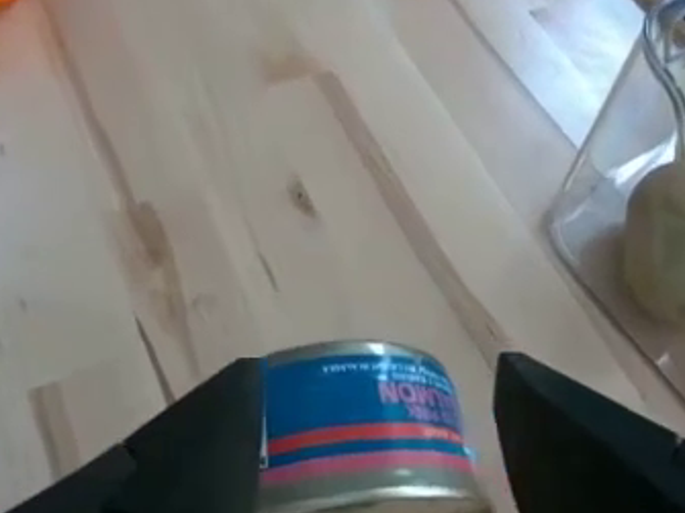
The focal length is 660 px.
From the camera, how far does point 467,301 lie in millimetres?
283

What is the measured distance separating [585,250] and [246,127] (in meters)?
0.17

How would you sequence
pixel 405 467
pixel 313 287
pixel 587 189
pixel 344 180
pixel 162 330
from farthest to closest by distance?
pixel 587 189
pixel 344 180
pixel 313 287
pixel 162 330
pixel 405 467

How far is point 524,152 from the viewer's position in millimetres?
332

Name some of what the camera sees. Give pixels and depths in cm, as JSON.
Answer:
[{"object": "tin can", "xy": [364, 458], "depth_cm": 15.8}]

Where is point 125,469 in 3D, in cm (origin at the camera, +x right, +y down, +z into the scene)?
(-2.2, 2.2, 6.7)

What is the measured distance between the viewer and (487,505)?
0.18 m

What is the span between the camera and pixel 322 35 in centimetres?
35.3

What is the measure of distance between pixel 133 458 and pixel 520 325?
233 millimetres

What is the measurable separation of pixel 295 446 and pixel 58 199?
0.568 feet

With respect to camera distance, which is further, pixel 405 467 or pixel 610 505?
pixel 405 467

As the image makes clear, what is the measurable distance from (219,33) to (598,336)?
23.3cm

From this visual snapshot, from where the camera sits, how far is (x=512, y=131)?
1.110 feet

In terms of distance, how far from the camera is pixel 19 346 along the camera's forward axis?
0.24m

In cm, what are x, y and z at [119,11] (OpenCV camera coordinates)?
(-11.3, -12.4, 33.8)

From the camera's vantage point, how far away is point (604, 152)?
340 mm

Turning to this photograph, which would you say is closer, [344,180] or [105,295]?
[105,295]

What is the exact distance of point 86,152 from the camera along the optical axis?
291 millimetres
